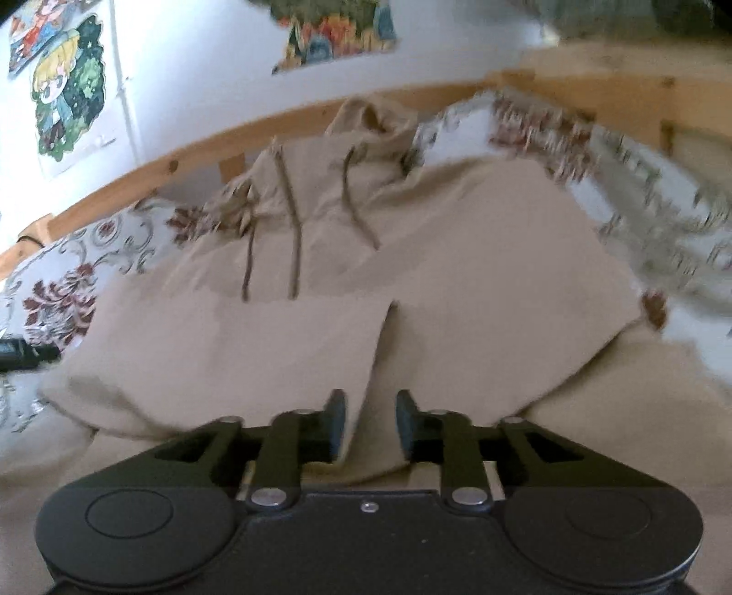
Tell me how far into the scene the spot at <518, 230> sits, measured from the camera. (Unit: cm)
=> 26.5 cm
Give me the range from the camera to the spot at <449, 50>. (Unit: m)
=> 0.498 m
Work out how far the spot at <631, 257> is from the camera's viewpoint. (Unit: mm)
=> 214 mm
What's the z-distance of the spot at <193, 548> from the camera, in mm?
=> 38 mm
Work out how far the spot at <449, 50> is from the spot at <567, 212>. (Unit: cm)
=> 48.3 cm
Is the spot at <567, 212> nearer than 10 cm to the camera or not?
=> no
